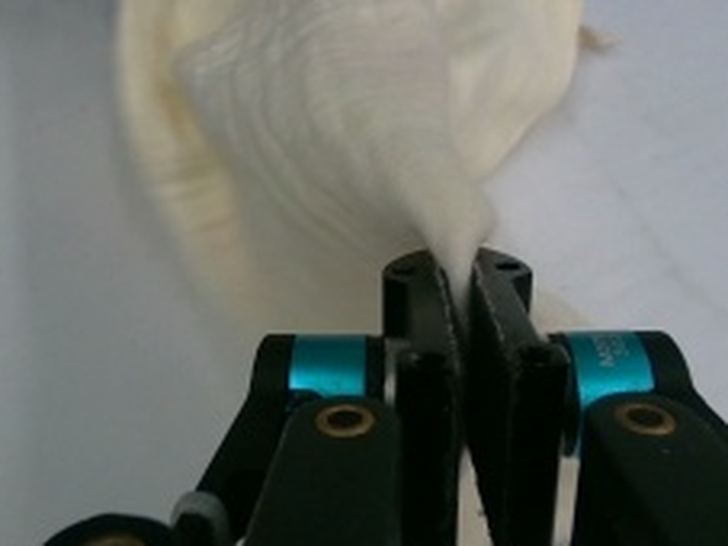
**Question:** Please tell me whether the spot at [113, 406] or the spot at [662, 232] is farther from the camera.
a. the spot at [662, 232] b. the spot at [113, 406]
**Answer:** a. the spot at [662, 232]

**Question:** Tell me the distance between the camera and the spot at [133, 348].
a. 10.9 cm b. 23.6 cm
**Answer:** b. 23.6 cm

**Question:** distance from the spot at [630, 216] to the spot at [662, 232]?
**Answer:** 1.3 cm.

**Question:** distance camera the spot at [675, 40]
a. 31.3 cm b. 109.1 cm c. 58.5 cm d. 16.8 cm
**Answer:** a. 31.3 cm

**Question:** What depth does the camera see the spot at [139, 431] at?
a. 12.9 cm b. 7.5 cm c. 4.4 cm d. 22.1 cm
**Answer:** d. 22.1 cm

